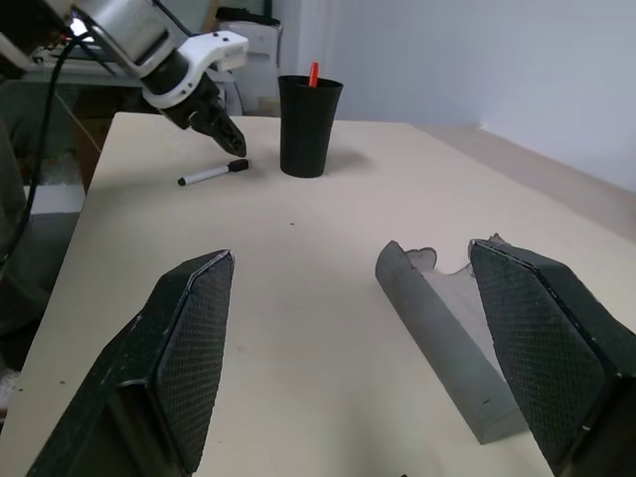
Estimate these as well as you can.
the spot at x=53, y=302 vs the spot at x=550, y=404 closest: spot at x=550, y=404
the spot at x=241, y=354 vs the spot at x=336, y=312 closest: spot at x=241, y=354
the spot at x=114, y=49 vs the spot at x=450, y=134 closest: spot at x=114, y=49
lens-to-spot at x=565, y=319 distance (mm): 66
